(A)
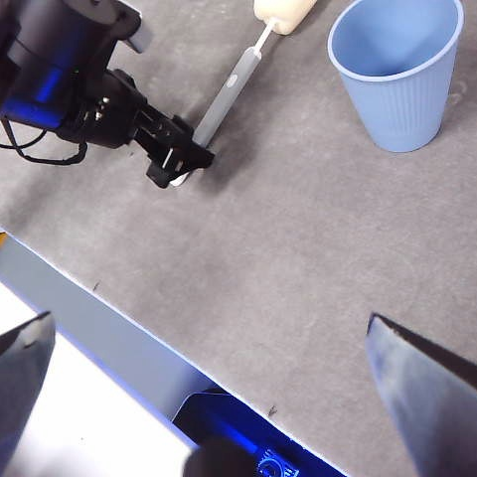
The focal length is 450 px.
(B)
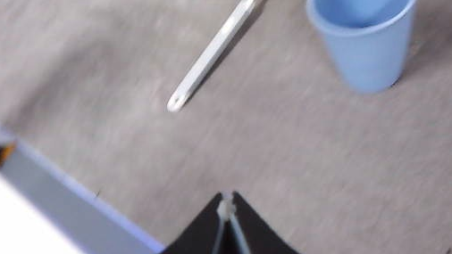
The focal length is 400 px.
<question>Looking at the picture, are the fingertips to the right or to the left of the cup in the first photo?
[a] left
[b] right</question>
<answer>a</answer>
